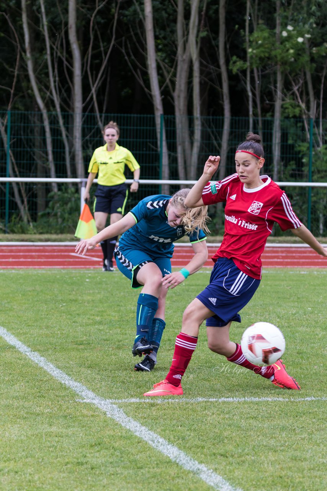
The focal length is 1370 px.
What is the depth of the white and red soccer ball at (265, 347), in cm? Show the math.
Opposite edges: (240, 344), (285, 344)
Real size ≈ 30.0 cm
Size in the image = 285 - 240 = 45 px
Depth = focal length · real size / size in the image = 1370 · 30.0 / 45 = 913.3 cm
